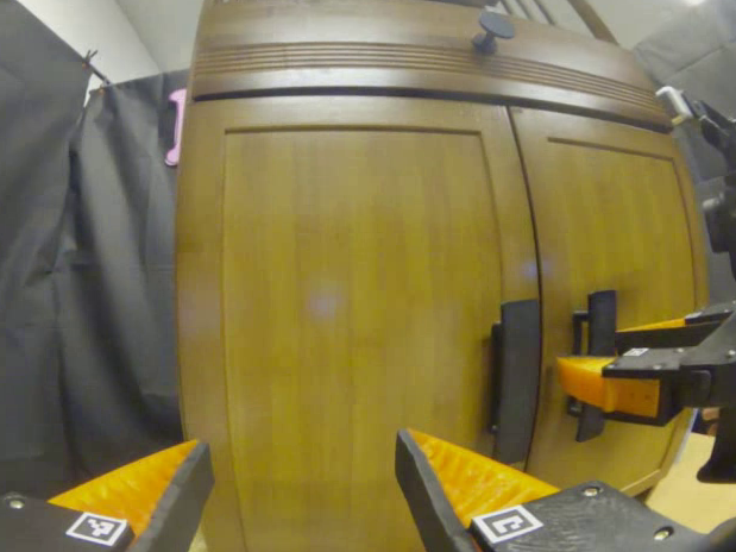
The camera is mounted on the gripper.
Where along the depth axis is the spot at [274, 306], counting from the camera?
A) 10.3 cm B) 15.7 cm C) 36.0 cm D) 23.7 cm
D
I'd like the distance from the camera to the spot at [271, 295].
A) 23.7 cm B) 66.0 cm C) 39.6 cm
A
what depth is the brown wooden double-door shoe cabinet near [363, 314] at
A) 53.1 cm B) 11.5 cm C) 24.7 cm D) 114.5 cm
C
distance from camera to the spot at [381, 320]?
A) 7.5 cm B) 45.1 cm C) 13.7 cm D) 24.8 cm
D
